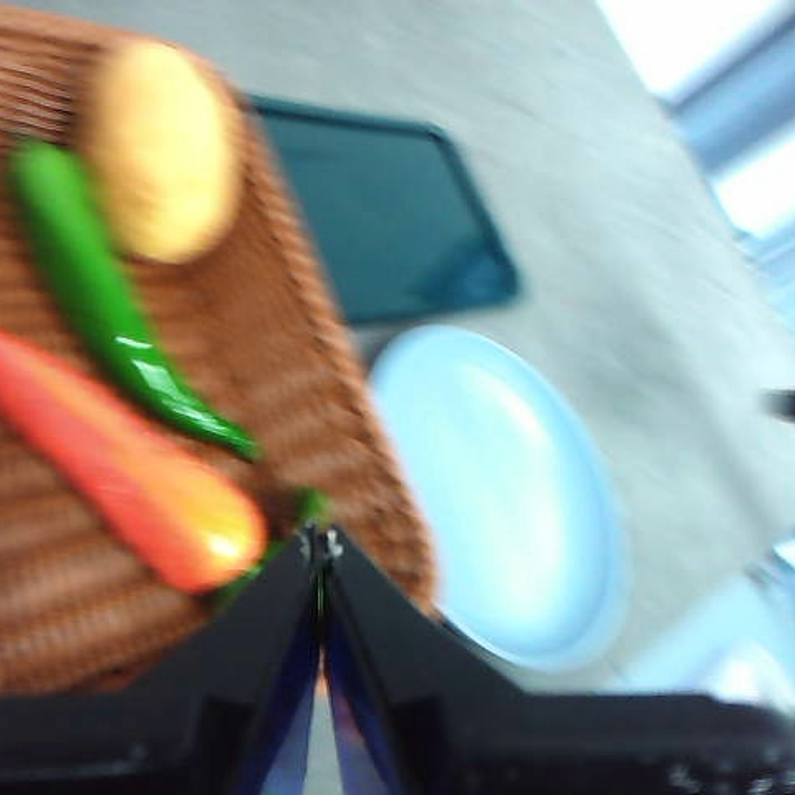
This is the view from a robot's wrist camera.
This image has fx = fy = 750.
The fingertips would come level with the carrot at x=101, y=452 after a forward move of 0.13 m.
The left/right displacement of the carrot at x=101, y=452 relative to the tool tip is 0.08 m left.
